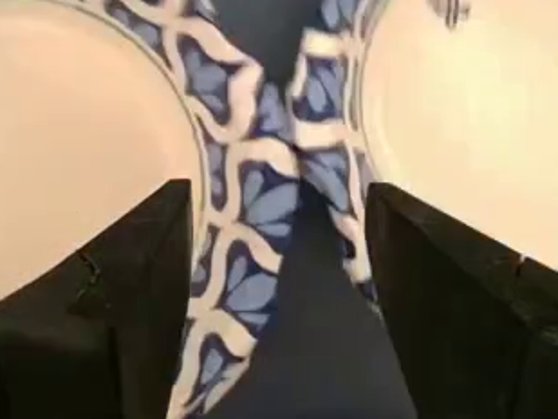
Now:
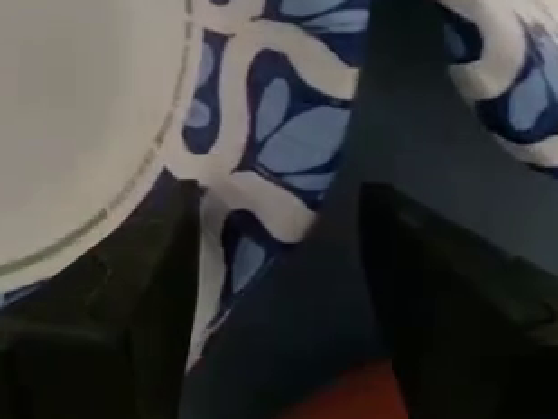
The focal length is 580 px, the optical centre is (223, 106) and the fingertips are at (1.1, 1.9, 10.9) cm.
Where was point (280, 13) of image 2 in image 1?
[245, 220]
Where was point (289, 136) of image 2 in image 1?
[244, 289]
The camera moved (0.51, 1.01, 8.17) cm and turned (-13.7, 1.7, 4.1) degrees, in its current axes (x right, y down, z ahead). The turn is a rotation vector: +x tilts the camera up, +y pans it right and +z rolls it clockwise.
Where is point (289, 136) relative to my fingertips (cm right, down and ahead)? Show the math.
Same point in image 1: (244, 289)
Lens distortion: too large to triangulate
Depth ~ 9.9 cm
Right of the camera = (x - centre x) * depth / focal length = (289 - 223) * 9.9 / 580 = 1.1 cm
Down from the camera = (y - centre y) * depth / focal length = (136 - 106) * 9.9 / 580 = 0.5 cm
Offset = (right, down, depth) - fingertips = (1.1, 0.5, 9.9) - (1.1, 1.9, 10.9) = (0.0, -1.4, -1.0) cm
Between the fingers? maybe
